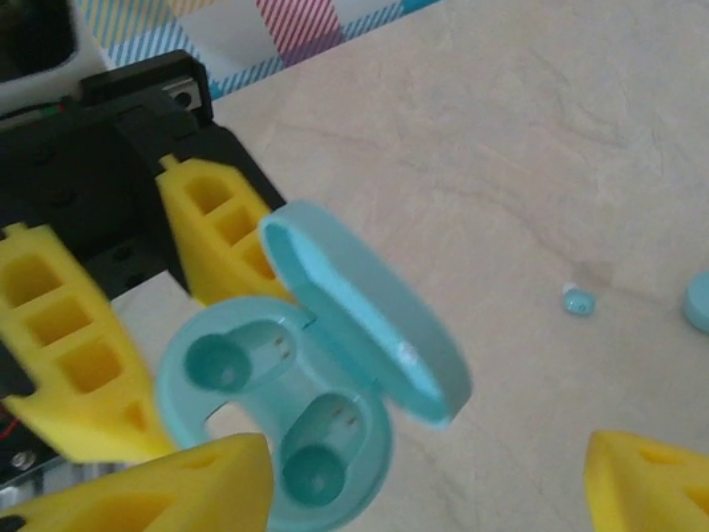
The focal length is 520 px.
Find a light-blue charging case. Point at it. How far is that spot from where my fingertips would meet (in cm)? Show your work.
Where the fingertips would meet: at (427, 459), depth ≈ 9.3 cm
Light-blue charging case: at (308, 366), depth ≈ 12.3 cm
Forward = object depth - fingertip depth = 12.3 - 9.3 = 3.0 cm
Right of the fingertips ≈ -2.7 cm
Down from the fingertips ≈ -1.1 cm
Total distance = sqrt(forward^2 + right^2 + down^2) = sqrt(3.0^2 + (-2.7)^2 + (-1.1)^2) = 4.2 cm
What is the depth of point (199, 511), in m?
0.066
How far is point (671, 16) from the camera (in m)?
0.537
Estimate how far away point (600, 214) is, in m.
0.416
